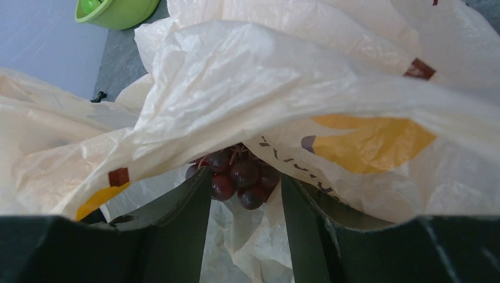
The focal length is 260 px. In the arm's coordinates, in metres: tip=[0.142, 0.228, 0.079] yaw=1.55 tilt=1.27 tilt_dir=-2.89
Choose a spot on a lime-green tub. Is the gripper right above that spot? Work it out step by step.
Lime-green tub: pixel (118, 14)
Where the gripper would land: (246, 171)
Gap right in the image: about -0.316 m
Gap up in the image: about 0.317 m
Image right, in the arm's axes = (cos(yaw), sin(yaw)) = (cos(1.55), sin(1.55)) = (0.021, 1.000)
Image up, in the arm's axes = (-sin(yaw), cos(yaw)) = (-1.000, 0.021)
Move = gap right * image right + gap up * image up = -0.316 * (0.021, 1.000) + 0.317 * (-1.000, 0.021) = (-0.324, -0.309) m
Goal = tip + move = (0.142, 0.228) + (-0.324, -0.309) = (-0.182, -0.081) m
Length of the move = sqrt((-0.324)^2 + (-0.309)^2) = 0.448 m
Lined up (within 0.02 m)? 0.448 >= 0.02, so no
